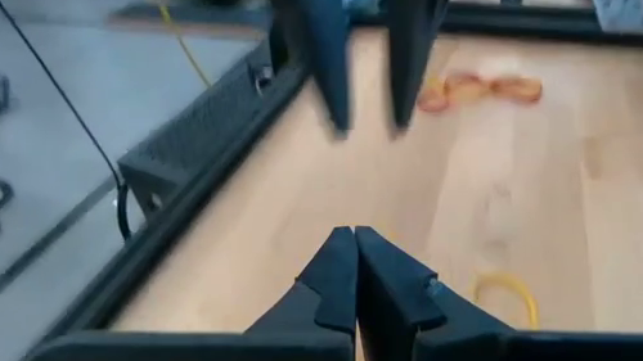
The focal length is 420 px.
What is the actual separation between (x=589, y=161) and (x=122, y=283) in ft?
1.118

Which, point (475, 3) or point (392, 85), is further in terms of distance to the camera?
point (475, 3)

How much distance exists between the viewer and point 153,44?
264.3 centimetres

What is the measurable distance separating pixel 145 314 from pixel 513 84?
0.381 m

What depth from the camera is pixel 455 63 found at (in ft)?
1.496

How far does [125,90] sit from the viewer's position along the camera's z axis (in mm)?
2189

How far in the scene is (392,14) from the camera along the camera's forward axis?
15.2 cm

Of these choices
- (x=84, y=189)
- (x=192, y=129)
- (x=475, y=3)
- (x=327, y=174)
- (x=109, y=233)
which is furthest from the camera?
(x=84, y=189)

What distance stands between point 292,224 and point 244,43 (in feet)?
7.962

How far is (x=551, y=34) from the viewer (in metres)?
0.471

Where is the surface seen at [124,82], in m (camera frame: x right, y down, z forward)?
(-1.081, -0.535, 2.258)

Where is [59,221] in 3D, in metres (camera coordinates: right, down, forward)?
(-0.925, 0.146, 1.452)

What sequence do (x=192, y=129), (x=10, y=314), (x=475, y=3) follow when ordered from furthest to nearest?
(x=10, y=314), (x=192, y=129), (x=475, y=3)

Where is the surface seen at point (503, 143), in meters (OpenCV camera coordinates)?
(0.150, -0.031, 0.344)

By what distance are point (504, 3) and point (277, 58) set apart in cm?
30.6

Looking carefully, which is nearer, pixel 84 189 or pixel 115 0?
pixel 84 189

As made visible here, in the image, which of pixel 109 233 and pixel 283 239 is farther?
pixel 109 233

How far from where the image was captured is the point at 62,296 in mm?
1213

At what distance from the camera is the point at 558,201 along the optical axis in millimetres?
290

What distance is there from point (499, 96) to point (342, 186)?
192 millimetres

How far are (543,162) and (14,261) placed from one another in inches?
61.66

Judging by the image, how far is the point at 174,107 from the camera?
78.77 inches

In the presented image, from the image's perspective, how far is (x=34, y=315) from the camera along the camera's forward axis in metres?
1.172
